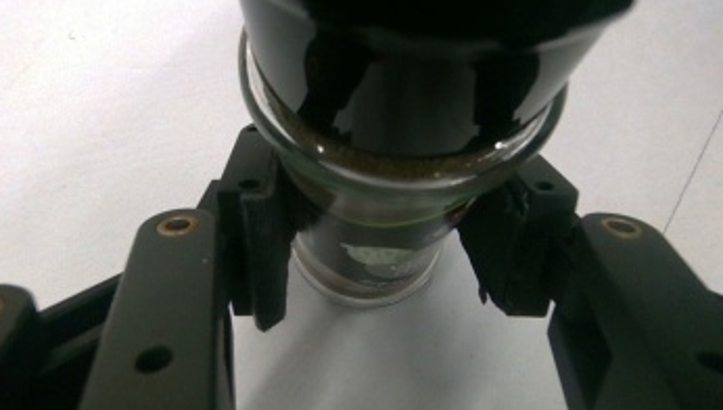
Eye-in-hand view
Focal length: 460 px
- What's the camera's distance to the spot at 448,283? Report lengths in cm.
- 12.6 cm
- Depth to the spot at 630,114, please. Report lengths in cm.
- 15.0 cm
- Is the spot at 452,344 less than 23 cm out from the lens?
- yes
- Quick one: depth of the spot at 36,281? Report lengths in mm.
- 120 mm
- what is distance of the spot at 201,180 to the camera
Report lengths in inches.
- 5.3 in
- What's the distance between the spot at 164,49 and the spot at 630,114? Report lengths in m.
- 0.157 m
